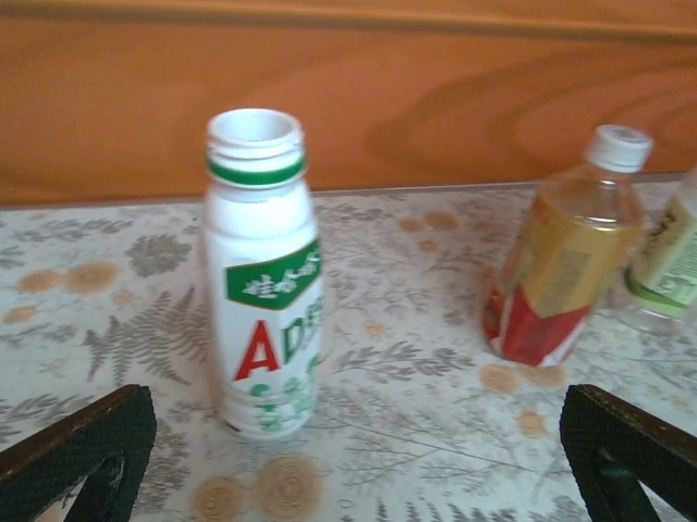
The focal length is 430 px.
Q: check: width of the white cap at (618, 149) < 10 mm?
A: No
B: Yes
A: A: No
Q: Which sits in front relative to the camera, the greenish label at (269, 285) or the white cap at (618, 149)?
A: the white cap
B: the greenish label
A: B: the greenish label
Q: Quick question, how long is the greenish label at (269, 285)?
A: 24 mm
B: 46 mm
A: B: 46 mm
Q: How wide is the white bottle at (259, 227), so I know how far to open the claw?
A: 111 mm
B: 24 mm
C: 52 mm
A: C: 52 mm
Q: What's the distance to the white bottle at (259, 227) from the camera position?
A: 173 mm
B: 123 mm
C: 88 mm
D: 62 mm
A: A: 173 mm
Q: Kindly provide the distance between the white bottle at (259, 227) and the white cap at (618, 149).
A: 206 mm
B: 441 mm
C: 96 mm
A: A: 206 mm
